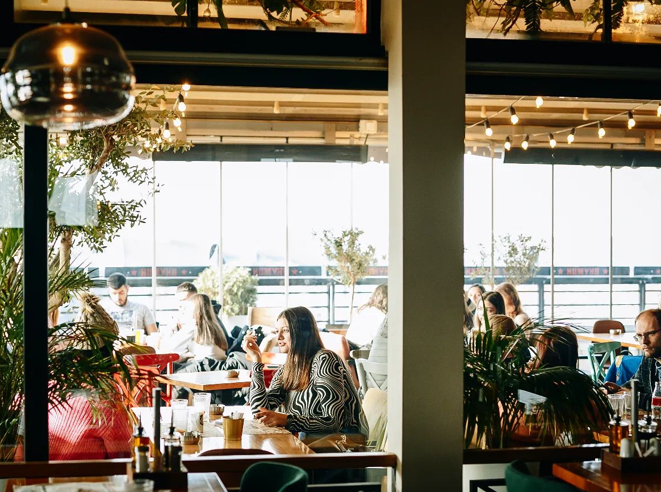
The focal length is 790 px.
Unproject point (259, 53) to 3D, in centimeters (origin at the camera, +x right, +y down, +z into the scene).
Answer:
(-33, -88, 367)

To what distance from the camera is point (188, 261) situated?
10.7m

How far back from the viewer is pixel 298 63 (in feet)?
12.3

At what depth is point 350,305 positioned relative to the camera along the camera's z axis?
6.20 meters

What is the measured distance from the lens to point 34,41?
2.30m

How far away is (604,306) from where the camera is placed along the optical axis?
1195 cm

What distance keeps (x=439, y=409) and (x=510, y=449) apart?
44 cm

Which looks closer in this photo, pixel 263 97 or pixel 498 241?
pixel 263 97

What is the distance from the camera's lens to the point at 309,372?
4.93 metres

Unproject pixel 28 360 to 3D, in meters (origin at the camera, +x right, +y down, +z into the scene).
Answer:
(-1.30, 0.49, 3.43)

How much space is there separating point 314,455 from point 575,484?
1128 millimetres

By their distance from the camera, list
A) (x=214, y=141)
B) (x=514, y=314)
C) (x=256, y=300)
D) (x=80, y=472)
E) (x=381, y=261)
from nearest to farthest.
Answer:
(x=80, y=472) < (x=381, y=261) < (x=214, y=141) < (x=514, y=314) < (x=256, y=300)

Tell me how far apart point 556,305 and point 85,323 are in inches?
337

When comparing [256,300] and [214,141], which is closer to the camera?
[214,141]

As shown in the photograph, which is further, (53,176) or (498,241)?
(498,241)

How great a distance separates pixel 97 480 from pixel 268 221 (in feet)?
24.8

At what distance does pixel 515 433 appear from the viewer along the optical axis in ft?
12.7

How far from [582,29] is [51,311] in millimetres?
2965

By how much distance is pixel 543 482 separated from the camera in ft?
9.12

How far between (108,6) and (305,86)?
960 mm

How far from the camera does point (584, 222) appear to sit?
38.9 feet

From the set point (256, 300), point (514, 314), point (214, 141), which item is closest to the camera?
point (214, 141)

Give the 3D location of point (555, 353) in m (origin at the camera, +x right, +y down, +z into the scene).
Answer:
(1.26, 0.60, 4.43)
